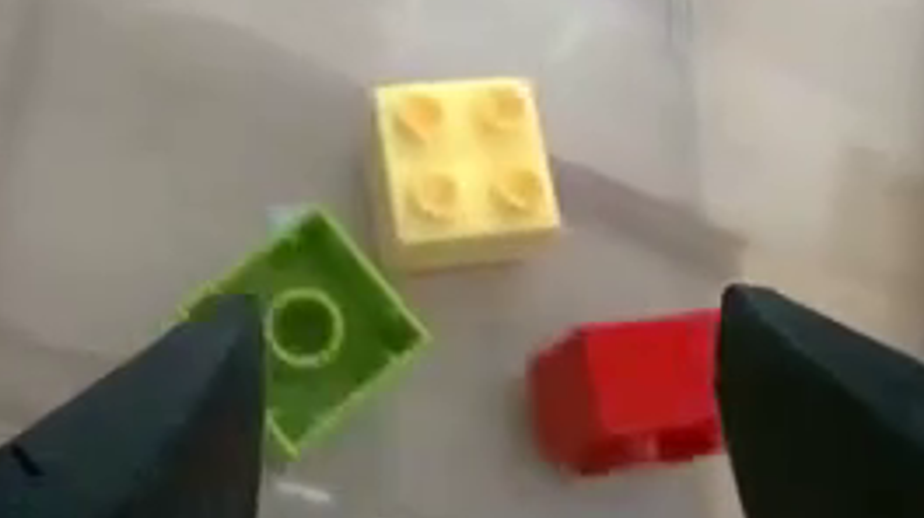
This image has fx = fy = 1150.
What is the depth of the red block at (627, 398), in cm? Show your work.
Physical size ≈ 2.8 cm
Endpoints: (618, 323), (637, 468)
Size in the image = √((637 - 618)² + (468 - 323)²) = 146 px
Depth = focal length × physical size / size in the image = 1150 × 2.8 / 146 = 22.1 cm
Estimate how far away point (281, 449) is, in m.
0.203
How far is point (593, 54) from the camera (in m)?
0.260
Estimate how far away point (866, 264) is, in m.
0.253
